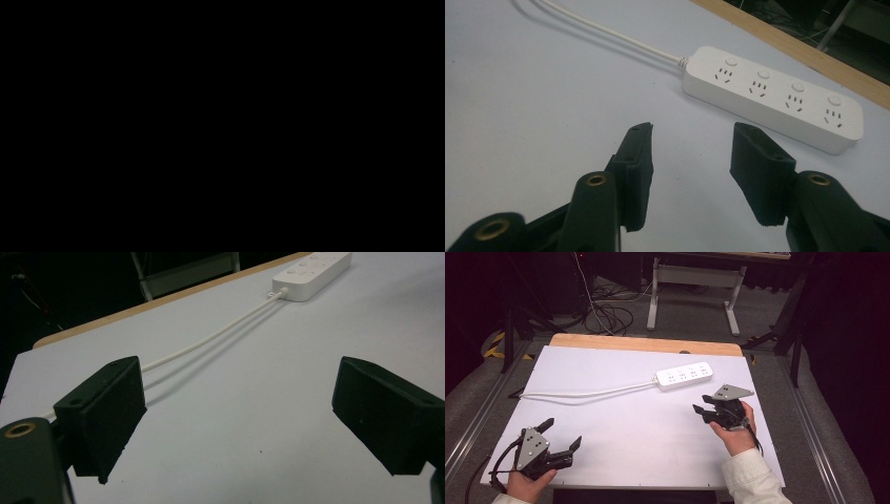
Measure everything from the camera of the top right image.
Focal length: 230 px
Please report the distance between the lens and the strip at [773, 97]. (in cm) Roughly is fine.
25 centimetres
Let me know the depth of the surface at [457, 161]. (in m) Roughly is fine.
0.21 metres
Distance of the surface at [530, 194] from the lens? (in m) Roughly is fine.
0.19 metres
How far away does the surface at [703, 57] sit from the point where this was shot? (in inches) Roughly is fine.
11 inches
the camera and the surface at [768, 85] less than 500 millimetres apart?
Yes
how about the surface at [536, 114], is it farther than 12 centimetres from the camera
Yes
